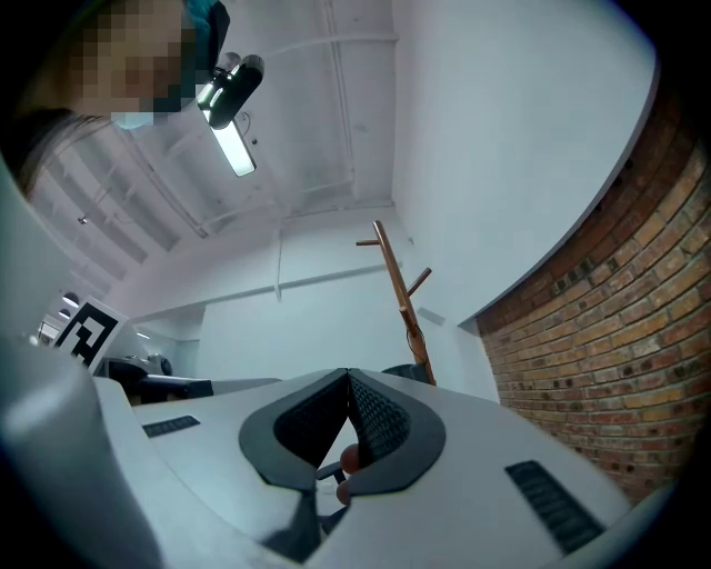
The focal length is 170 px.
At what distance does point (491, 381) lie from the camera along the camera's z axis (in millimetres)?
821

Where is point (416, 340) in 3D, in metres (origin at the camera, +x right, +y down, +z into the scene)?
(0.139, 0.132, 0.366)

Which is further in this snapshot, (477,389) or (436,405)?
(477,389)

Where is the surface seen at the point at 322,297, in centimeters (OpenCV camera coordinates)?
(-29.1, 11.8, 145.2)

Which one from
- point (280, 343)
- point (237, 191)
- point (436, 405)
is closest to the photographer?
point (436, 405)

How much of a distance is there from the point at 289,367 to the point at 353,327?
59.9cm

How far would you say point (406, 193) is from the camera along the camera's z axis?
59.17 inches

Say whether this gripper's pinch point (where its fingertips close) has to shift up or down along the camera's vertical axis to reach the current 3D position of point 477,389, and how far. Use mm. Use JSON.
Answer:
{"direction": "down", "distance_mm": 625}

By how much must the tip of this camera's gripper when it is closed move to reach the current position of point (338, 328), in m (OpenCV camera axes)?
(-0.133, 0.302, 1.199)

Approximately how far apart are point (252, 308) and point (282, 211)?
4.147ft

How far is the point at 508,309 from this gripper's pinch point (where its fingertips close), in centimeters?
102.6

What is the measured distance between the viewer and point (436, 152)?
2.841 ft

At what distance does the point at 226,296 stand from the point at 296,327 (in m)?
0.923

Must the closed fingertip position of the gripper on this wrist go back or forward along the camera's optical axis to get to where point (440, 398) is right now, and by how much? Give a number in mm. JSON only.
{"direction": "back", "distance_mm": 42}

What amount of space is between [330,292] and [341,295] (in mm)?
103

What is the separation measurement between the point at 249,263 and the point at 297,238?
24.16 inches

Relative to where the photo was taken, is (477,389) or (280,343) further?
(280,343)

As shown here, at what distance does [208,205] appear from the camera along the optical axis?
5.659ft

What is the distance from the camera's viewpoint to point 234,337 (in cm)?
132.4

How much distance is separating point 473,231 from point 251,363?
1836 mm

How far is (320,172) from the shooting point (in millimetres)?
1688

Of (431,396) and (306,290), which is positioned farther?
(306,290)

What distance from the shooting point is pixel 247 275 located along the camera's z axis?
1.617m

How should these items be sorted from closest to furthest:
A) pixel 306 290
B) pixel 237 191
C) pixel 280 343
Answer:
pixel 280 343 < pixel 306 290 < pixel 237 191

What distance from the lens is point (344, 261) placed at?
5.211 ft

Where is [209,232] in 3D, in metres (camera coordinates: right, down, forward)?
(-2.216, -0.774, 2.007)

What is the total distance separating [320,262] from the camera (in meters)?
1.608
